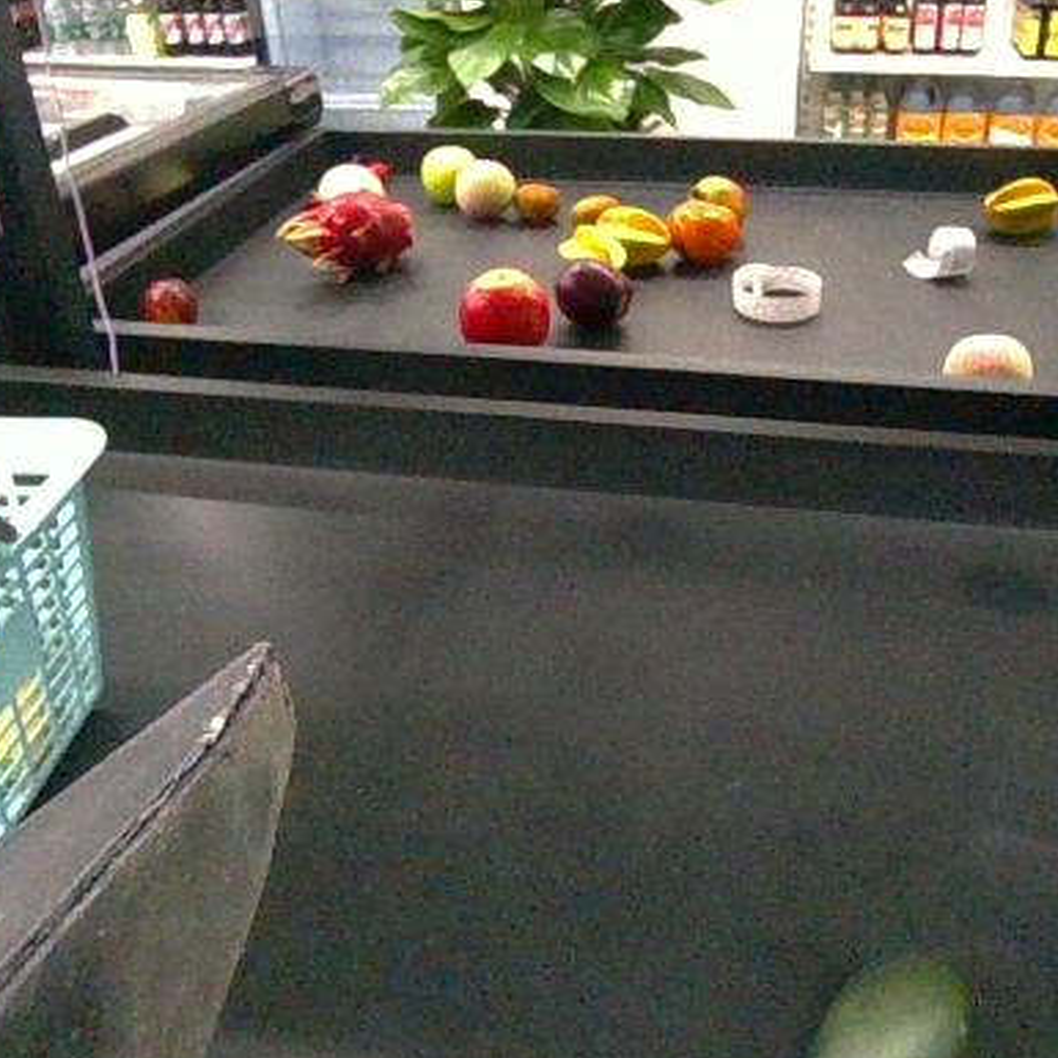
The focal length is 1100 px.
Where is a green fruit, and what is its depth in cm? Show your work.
Location: (897, 1018)
Endpoints: (828, 1012), (968, 1012)
Size in the image = 968 - 828 = 140 px
Real size ≈ 6.1 cm
Distance from the camera = focal length × real size / size in the image = 1100 × 6.1 / 140 = 47.9 cm
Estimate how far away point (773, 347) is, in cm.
111.7
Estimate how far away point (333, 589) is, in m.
0.80
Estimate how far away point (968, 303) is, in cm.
119.1
